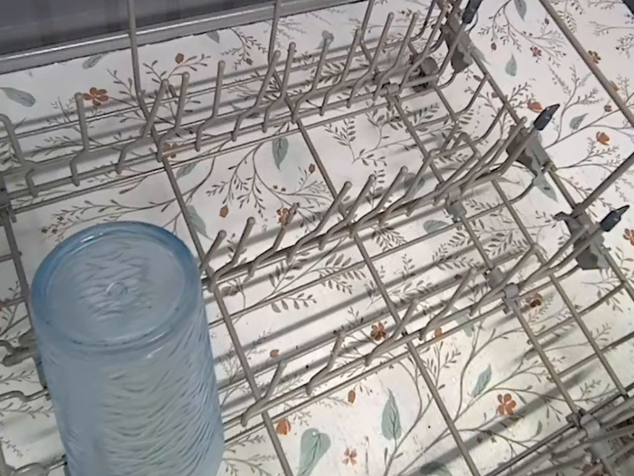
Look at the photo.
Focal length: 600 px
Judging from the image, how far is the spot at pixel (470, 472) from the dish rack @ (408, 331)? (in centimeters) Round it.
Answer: Just about 10 centimeters.
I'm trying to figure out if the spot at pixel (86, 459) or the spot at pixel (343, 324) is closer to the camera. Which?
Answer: The closer one is the spot at pixel (86, 459).
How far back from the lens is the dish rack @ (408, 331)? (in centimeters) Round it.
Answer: About 45 centimeters from the camera.
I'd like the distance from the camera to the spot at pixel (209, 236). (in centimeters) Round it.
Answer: Looks like 46 centimeters.
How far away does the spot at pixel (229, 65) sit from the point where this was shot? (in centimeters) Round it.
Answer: The spot at pixel (229, 65) sits about 54 centimeters away.
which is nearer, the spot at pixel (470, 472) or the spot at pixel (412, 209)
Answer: The spot at pixel (470, 472) is in front.
